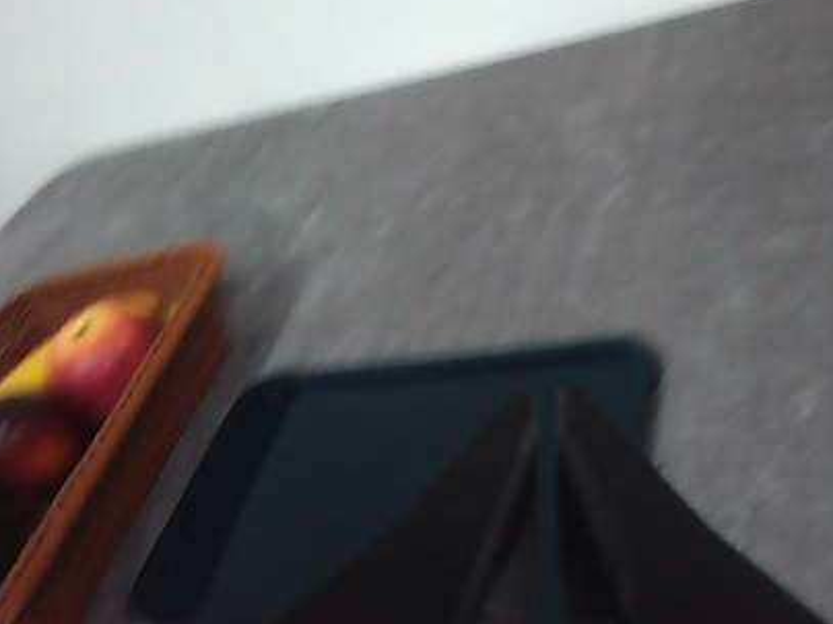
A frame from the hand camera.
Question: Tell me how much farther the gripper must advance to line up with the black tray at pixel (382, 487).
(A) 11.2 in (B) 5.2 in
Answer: (A)

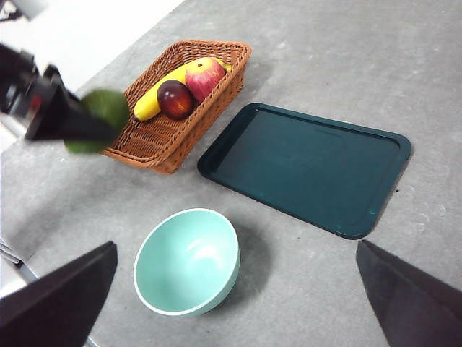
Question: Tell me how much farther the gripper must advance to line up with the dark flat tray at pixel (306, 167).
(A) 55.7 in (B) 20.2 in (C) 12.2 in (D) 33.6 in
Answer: (C)

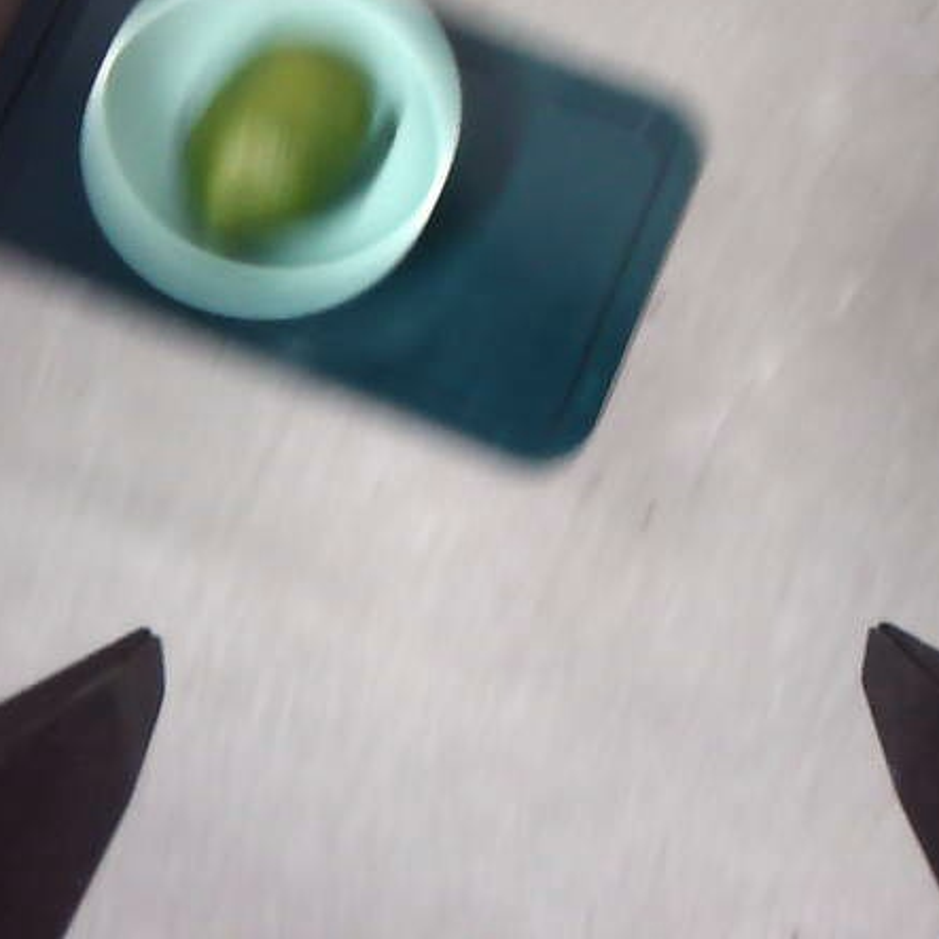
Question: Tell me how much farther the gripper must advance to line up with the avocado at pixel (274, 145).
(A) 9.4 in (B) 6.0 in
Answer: (A)

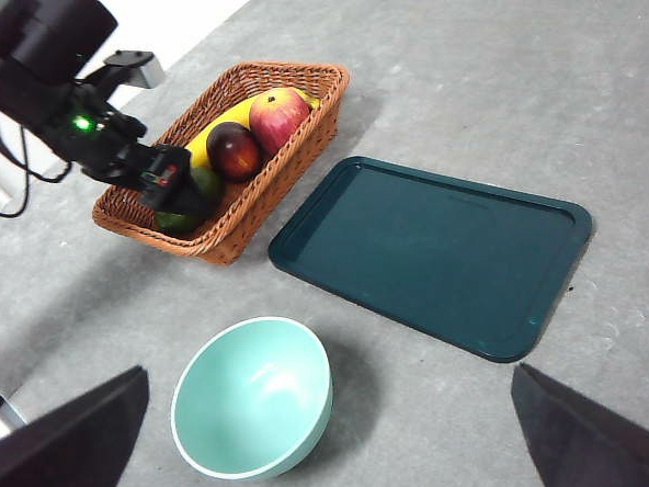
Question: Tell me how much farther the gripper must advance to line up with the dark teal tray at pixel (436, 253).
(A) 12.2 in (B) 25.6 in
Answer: (A)

